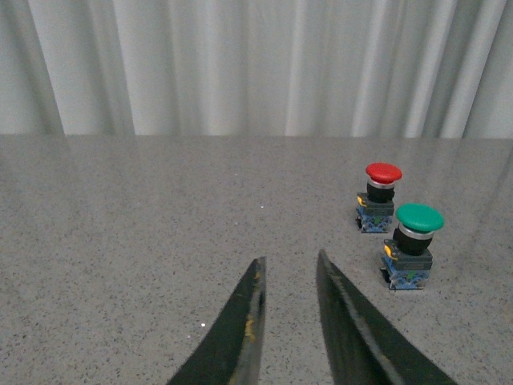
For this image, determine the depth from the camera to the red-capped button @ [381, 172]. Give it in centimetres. ~34.4 cm
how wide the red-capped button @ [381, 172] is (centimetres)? ~3.6 cm
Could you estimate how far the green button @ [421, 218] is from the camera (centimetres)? ~26.9 cm
